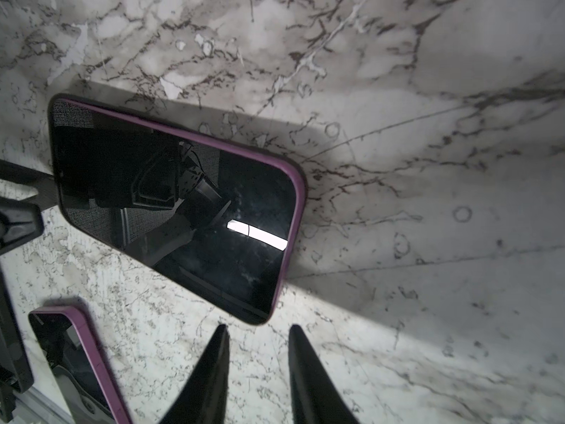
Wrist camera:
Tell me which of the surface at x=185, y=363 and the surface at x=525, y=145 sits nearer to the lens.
surface at x=525, y=145

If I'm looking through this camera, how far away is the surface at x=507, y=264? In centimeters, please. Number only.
9.1

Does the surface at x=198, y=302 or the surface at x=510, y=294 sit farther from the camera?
surface at x=198, y=302

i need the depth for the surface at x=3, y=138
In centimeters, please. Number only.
15.4

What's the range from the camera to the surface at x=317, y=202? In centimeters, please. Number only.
10.3

